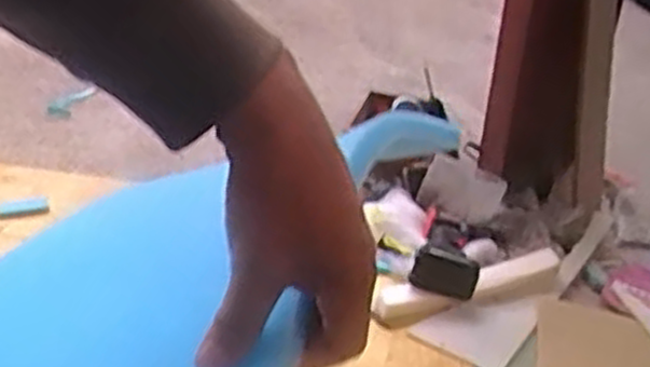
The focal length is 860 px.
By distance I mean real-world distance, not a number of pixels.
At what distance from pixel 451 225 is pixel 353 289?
1158 millimetres

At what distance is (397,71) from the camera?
7.093 ft

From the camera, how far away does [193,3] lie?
0.400 meters

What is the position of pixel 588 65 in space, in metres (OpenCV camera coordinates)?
(0.449, -0.201, 1.462)

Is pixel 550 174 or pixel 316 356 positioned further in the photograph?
pixel 550 174

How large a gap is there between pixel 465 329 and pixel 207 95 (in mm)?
1082

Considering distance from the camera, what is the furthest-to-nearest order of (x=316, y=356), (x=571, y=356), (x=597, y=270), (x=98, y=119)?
(x=98, y=119), (x=597, y=270), (x=571, y=356), (x=316, y=356)

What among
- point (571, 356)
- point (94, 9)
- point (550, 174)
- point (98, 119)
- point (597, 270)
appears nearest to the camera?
point (94, 9)

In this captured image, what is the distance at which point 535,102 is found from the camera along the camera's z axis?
1.649 metres

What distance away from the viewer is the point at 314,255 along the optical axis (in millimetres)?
430

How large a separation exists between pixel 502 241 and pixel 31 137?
108.7cm

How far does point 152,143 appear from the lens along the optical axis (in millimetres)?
1938

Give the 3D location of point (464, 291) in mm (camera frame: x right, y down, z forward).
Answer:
(235, 183, 1449)

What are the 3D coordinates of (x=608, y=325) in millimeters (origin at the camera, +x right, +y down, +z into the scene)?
(463, 231, 1385)

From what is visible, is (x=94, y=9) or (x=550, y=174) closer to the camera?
(x=94, y=9)

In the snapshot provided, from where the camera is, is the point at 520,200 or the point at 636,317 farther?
the point at 520,200

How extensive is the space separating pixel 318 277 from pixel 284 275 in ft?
0.057

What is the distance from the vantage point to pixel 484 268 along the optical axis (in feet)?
4.854

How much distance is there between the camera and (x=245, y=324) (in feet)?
1.458

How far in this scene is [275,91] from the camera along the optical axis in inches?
16.37

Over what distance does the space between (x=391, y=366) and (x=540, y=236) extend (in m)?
0.385

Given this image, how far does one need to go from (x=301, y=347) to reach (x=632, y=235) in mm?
1268

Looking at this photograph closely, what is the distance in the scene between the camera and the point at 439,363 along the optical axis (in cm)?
136.0
